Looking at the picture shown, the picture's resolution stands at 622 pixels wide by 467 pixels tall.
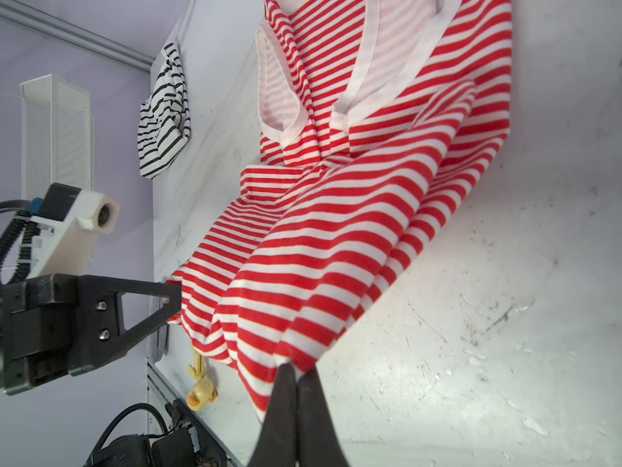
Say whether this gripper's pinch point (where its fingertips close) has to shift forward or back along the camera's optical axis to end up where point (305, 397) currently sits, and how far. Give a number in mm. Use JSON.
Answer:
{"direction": "back", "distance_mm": 20}

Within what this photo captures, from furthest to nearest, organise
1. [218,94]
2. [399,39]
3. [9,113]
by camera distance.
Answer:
[9,113] → [218,94] → [399,39]

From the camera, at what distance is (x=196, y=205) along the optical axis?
44.9cm

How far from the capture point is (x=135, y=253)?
0.62 m

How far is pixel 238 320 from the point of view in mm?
115

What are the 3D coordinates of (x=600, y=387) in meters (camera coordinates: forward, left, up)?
(0.136, -0.137, -0.069)

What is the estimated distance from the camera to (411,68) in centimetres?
18.3

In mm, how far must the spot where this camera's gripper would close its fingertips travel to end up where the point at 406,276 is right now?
129

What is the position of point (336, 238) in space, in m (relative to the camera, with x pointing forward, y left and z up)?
(0.112, -0.010, -0.002)

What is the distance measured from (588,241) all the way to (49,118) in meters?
0.79

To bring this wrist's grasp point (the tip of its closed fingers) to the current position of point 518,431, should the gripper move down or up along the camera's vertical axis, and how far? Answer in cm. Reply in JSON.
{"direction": "down", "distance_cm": 5.5}

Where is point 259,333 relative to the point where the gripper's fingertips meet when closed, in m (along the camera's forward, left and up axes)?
(0.010, 0.014, 0.010)

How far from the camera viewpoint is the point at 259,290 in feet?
0.39

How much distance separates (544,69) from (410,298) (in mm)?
146

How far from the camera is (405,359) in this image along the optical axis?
0.20 metres

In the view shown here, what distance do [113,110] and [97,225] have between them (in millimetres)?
551

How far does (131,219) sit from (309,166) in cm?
57.6

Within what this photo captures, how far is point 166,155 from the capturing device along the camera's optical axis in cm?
49.0

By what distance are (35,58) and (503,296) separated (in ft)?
2.81

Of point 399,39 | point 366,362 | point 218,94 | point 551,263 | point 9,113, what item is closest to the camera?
point 551,263

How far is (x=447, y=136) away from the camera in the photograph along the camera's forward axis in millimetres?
132

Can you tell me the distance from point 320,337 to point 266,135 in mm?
246

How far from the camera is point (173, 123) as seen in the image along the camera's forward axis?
44.0 cm

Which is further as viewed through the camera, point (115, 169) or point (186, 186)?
point (115, 169)

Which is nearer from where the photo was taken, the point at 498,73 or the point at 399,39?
the point at 498,73

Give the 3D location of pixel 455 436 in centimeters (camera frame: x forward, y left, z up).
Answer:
(17.8, -9.2, -12.2)

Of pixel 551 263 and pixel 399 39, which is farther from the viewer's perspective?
pixel 399 39
